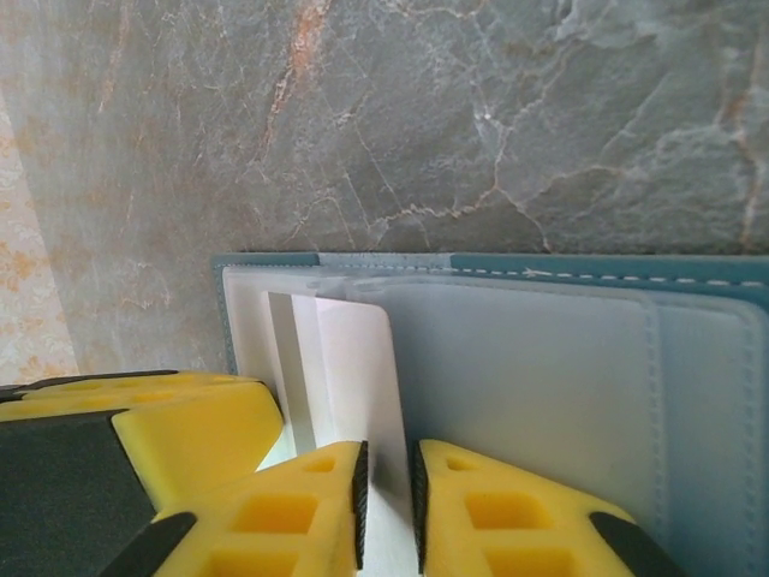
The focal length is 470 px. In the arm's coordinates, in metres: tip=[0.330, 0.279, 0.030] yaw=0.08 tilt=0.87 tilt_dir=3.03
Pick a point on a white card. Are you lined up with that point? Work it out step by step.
White card: at (350, 362)
Spot straight below the gripper: (391, 461)
Offset right in the picture: about -0.014 m
Offset up in the picture: about 0.017 m
Picture right, in the arm's axes = (cos(yaw), sin(yaw)) = (cos(0.08), sin(0.08)) = (0.997, 0.080)
Picture up, in the arm's axes = (-sin(yaw), cos(yaw)) = (-0.080, 0.997)
Move = offset right * picture right + offset up * picture up = -0.014 * (0.997, 0.080) + 0.017 * (-0.080, 0.997) = (-0.015, 0.016) m
Goal = tip + move = (0.330, 0.279) + (-0.015, 0.016) = (0.315, 0.295) m
Distance to move = sqrt((-0.015)^2 + 0.016^2) = 0.022 m
Lined up (within 0.02 m)? 0.022 >= 0.02, so no
